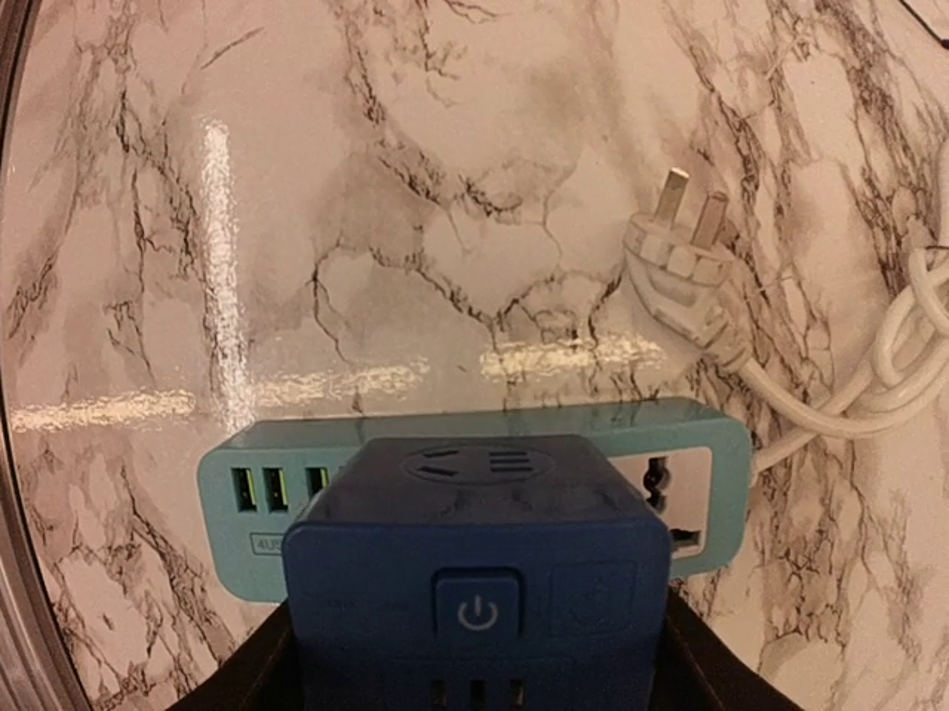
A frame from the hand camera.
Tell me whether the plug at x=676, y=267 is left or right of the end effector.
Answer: Right
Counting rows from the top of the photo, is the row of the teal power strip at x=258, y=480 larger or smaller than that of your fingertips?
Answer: Smaller
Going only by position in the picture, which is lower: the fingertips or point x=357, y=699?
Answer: Point x=357, y=699
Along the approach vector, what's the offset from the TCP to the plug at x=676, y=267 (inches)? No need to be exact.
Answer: 3 in
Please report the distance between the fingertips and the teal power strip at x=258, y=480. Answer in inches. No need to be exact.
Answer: 3 in
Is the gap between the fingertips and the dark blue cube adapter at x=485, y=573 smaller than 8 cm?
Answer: Yep
